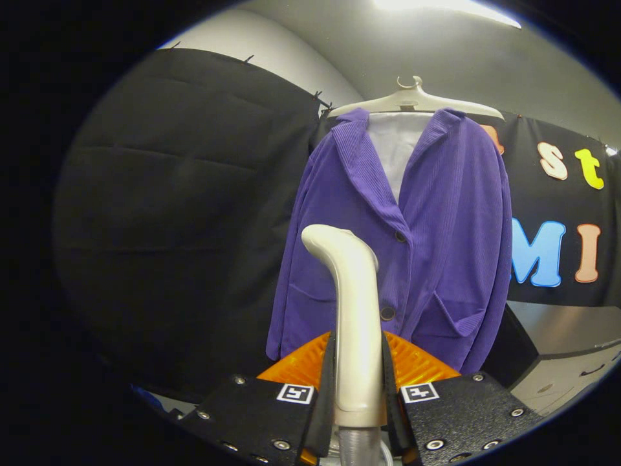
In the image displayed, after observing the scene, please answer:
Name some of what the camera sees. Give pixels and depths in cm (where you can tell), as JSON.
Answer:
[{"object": "pocket", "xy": [454, 320], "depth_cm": 20.2}, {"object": "pale hanger", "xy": [416, 101]}, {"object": "big purple jacket", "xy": [402, 239], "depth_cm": 25.2}, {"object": "steamer", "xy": [353, 310], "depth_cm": 11.9}]

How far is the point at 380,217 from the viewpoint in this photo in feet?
0.878

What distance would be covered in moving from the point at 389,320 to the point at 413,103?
440 millimetres

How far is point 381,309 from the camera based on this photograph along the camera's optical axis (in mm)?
252

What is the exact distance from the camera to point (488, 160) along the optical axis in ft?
0.709

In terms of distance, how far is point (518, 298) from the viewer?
0.463 metres

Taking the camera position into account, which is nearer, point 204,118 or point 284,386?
point 284,386

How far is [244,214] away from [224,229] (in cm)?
10.9

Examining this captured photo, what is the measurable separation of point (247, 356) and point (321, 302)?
805 millimetres

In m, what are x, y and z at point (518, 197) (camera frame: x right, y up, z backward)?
(0.806, 0.185, -0.526)

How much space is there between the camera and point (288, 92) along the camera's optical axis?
3.178ft

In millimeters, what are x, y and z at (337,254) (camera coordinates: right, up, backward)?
(20, -18, -155)

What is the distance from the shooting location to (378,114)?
0.329 m

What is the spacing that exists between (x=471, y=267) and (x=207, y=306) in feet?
2.879

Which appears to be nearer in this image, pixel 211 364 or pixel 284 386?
pixel 284 386

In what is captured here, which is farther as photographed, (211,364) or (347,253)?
(211,364)

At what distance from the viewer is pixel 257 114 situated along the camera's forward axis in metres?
0.839

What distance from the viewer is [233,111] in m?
0.750
